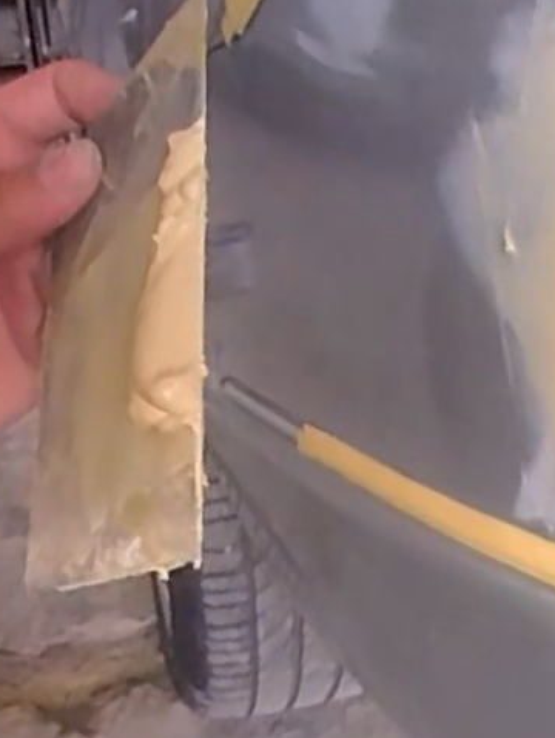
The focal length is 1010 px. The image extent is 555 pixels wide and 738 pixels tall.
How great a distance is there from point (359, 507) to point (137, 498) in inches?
7.54

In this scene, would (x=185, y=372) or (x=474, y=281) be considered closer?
(x=185, y=372)

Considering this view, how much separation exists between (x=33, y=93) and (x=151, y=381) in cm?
12.4

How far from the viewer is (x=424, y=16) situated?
0.29 m

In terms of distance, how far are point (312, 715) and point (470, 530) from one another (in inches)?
28.86

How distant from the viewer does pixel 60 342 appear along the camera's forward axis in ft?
0.90

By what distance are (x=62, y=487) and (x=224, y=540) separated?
0.52 m

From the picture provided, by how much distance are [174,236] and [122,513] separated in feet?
0.21

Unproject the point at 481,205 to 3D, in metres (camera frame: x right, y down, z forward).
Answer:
(0.059, -0.047, 0.291)

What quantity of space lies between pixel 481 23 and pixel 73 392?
0.15 metres

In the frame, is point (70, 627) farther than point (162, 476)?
Yes

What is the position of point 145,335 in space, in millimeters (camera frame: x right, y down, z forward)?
(-29, -8, 225)

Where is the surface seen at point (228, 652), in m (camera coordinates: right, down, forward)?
(-0.038, 0.222, 0.818)

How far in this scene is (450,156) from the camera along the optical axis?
0.977 feet

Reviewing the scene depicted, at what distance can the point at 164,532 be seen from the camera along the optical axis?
0.22 metres

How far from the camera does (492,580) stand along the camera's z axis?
1.088 ft

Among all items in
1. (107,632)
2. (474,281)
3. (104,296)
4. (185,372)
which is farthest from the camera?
(107,632)

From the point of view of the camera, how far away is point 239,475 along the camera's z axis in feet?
2.29

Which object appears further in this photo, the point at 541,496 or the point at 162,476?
the point at 541,496

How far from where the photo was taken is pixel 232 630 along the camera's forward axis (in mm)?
803

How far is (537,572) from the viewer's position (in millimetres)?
311

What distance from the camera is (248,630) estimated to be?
0.81 meters

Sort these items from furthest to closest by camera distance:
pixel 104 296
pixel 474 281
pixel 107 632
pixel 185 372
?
pixel 107 632, pixel 474 281, pixel 104 296, pixel 185 372
